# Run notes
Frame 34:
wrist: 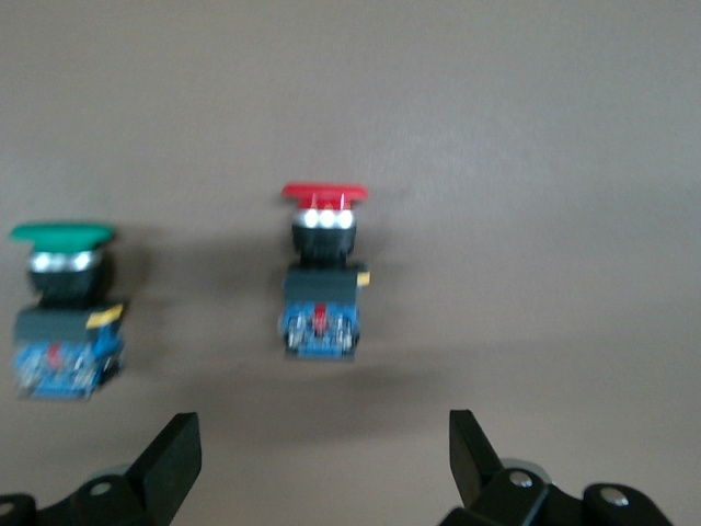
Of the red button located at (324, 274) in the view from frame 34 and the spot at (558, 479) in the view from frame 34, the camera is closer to the red button located at (324, 274) in the view from frame 34.
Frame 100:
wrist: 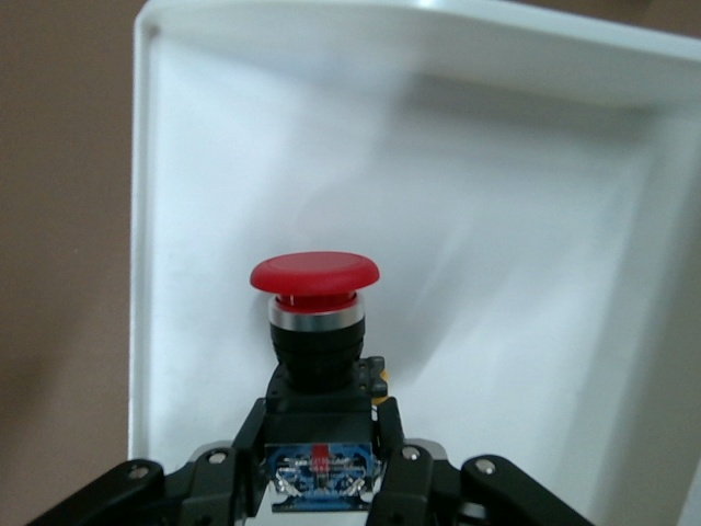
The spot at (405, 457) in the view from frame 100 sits 114 mm from the camera.
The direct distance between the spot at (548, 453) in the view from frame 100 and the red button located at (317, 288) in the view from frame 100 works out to 171 mm.
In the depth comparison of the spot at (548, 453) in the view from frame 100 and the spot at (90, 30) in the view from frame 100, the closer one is the spot at (548, 453) in the view from frame 100.
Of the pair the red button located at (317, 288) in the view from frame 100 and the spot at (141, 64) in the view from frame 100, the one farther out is the spot at (141, 64) in the view from frame 100.
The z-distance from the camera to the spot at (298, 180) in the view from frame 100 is 184 mm.
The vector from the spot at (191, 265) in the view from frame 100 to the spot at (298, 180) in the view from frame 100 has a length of 58 mm.
